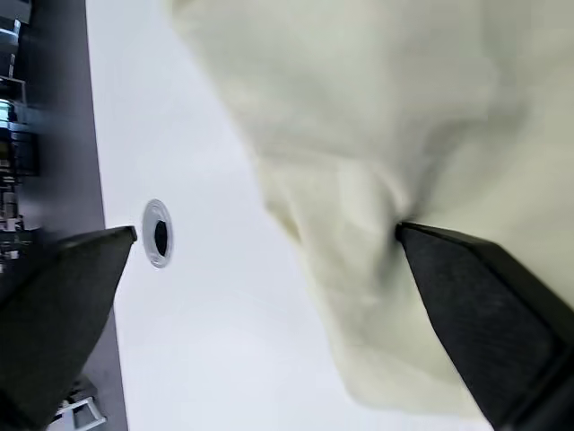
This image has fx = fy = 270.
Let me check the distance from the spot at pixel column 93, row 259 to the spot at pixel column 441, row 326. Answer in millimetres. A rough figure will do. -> 97
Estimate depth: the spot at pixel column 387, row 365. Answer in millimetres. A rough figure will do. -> 107
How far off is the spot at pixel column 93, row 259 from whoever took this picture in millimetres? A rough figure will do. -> 76
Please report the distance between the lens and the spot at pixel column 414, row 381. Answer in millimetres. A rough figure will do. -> 102
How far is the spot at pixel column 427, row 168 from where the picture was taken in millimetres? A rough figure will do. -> 92
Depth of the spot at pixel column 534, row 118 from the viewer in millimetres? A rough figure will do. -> 80
